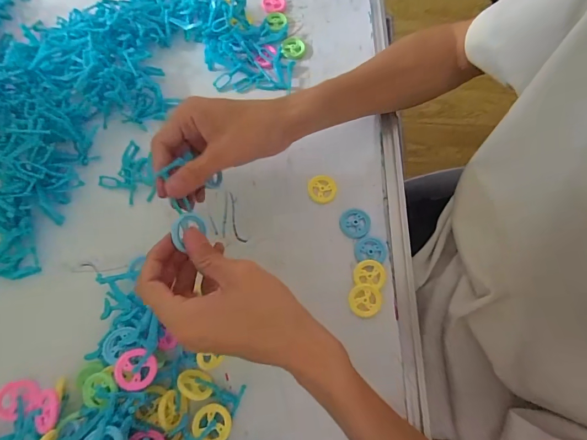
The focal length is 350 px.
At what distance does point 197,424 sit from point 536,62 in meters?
0.407

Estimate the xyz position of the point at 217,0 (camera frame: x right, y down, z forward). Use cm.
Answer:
(-8.9, -25.7, 40.6)

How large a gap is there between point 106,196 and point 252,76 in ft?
0.683

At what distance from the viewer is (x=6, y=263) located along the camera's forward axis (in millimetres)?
324

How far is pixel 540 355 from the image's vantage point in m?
0.308

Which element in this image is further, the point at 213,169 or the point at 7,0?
the point at 7,0

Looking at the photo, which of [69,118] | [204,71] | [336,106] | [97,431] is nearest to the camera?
[97,431]

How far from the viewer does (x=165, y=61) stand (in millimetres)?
409

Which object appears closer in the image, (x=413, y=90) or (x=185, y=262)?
(x=185, y=262)

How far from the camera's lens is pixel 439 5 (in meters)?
1.108

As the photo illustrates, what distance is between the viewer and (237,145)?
27.4 centimetres

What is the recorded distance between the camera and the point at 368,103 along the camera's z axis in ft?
1.120

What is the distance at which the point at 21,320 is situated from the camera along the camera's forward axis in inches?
12.94

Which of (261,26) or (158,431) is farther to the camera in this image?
(261,26)

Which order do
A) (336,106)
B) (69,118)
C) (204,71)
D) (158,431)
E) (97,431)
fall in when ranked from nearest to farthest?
(97,431) < (158,431) < (336,106) < (69,118) < (204,71)

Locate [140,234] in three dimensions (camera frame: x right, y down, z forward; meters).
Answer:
(-0.154, 0.015, 0.353)

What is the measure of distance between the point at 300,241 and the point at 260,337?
0.154 meters

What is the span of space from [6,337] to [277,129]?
314 millimetres

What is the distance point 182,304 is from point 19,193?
22.5 centimetres

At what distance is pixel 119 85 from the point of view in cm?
36.5

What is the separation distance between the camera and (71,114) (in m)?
0.357

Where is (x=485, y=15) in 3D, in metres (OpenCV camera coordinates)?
(0.184, -0.196, 0.333)

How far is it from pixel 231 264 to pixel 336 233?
6.20 inches
